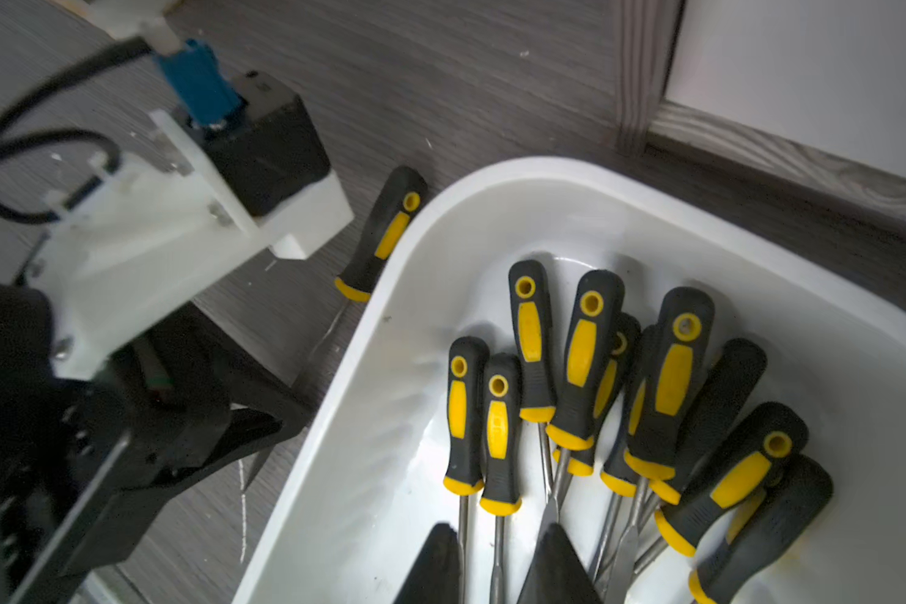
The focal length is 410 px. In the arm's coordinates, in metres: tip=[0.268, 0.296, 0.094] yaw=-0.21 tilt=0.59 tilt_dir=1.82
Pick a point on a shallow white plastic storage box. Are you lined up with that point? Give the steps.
Shallow white plastic storage box: at (887, 589)
Where the gripper would land: (556, 459)
Offset right in the image ≈ 0.090 m
Offset up in the image ≈ -0.014 m
Image right, in the arm's axes = (cos(yaw), sin(yaw)) = (cos(-0.21), sin(-0.21)) = (0.978, -0.208)
Image up, in the arm's axes = (-sin(yaw), cos(yaw)) = (0.208, 0.978)
Move = offset right · image right + offset up · image up = 0.090 · (0.978, -0.208) + (-0.014) · (0.208, 0.978) = (0.085, -0.032) m
New position = tip + move = (0.268, 0.296) + (0.085, -0.032) = (0.353, 0.264) m
Length of the move = √(0.085² + (-0.032)²) = 0.091 m
Lined up (within 0.02 m)? 0.091 ≥ 0.02, so no
